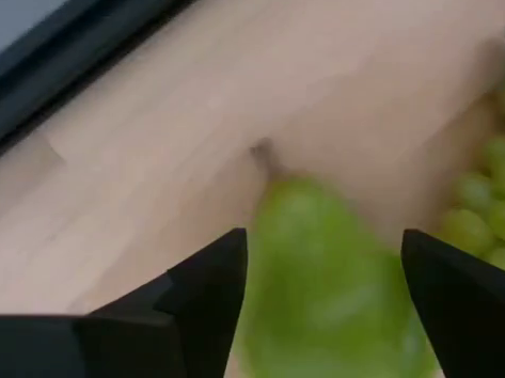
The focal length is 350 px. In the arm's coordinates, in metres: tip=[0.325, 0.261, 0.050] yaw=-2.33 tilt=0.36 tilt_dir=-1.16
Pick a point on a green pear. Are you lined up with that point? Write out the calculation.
Green pear: pixel (320, 282)
Going straight down, the gripper lands at: (311, 238)
Error right in the image ≈ 0.002 m
Error up in the image ≈ -0.016 m
Image right, in the arm's axes = (cos(yaw), sin(yaw)) = (cos(-2.33), sin(-2.33)) = (-0.688, -0.725)
Image up, in the arm's axes = (-sin(yaw), cos(yaw)) = (0.725, -0.688)
Move = error right × image right + error up × image up = 0.002 × (-0.688, -0.725) + (-0.016) × (0.725, -0.688) = (-0.013, 0.010) m
Target = tip + move = (0.325, 0.261) + (-0.013, 0.010) = (0.312, 0.271) m
Distance to move = √((-0.013)² + 0.010²) = 0.016 m
Lined up (within 0.02 m)? 0.016 < 0.02, so yes
